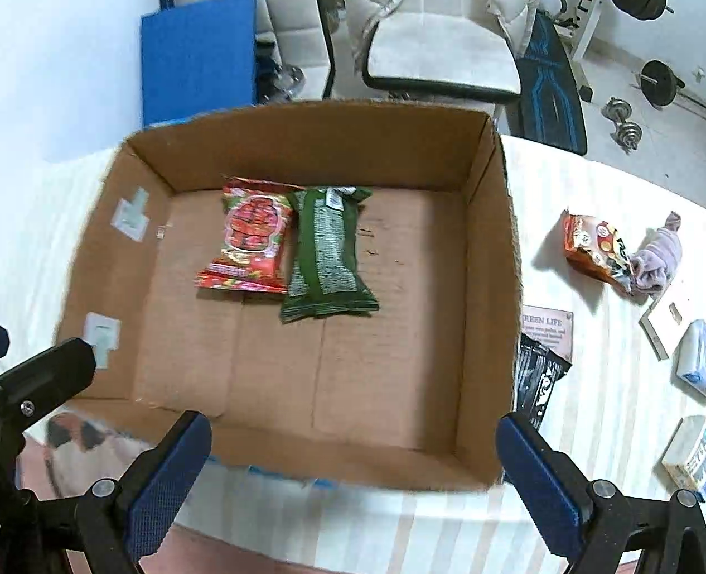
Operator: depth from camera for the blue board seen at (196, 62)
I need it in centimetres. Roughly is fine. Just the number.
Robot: 63
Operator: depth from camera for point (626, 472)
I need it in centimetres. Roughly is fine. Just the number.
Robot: 23
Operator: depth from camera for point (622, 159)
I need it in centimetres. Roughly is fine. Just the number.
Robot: 112
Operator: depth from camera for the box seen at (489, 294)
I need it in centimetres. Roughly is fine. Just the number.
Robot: 23
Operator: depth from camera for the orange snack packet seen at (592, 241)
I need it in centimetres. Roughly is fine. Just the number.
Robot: 26
